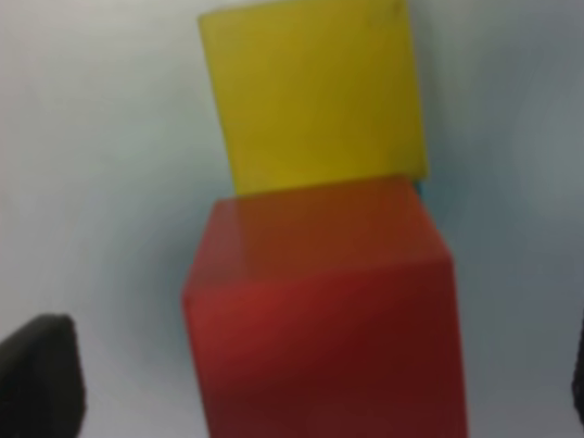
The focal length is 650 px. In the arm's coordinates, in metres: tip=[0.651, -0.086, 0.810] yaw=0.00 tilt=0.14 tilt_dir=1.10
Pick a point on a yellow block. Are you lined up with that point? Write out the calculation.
Yellow block: pixel (314, 85)
Where the gripper would land: (320, 349)
Offset right in the picture ≈ 0.001 m
Offset up in the picture ≈ 0.045 m
Picture right, in the arm's axes = (cos(yaw), sin(yaw)) = (cos(0.00), sin(0.00)) = (1.000, 0.000)
Picture up, in the arm's axes = (-sin(yaw), cos(yaw)) = (0.000, 1.000)
Move = offset right × picture right + offset up × picture up = 0.001 × (1.000, 0.000) + 0.045 × (0.000, 1.000) = (0.001, 0.045) m
Goal = tip + move = (0.651, -0.086) + (0.001, 0.045) = (0.652, -0.041) m
Distance to move = √(0.001² + 0.045²) = 0.045 m
Lined up (within 0.02 m)? 0.045 ≥ 0.02, so no
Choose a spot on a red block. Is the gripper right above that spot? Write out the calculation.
Red block: pixel (325, 308)
Where the gripper would land: (320, 349)
Offset right in the picture ≈ -0.001 m
Offset up in the picture ≈ 0.016 m
Picture right, in the arm's axes = (cos(yaw), sin(yaw)) = (cos(0.00), sin(0.00)) = (1.000, 0.000)
Picture up, in the arm's axes = (-sin(yaw), cos(yaw)) = (0.000, 1.000)
Move = offset right × picture right + offset up × picture up = -0.001 × (1.000, 0.000) + 0.016 × (0.000, 1.000) = (-0.001, 0.016) m
Goal = tip + move = (0.651, -0.086) + (-0.001, 0.016) = (0.650, -0.070) m
Distance to move = √((-0.001)² + 0.016²) = 0.016 m
Lined up (within 0.02 m)? 0.016 < 0.02, so yes
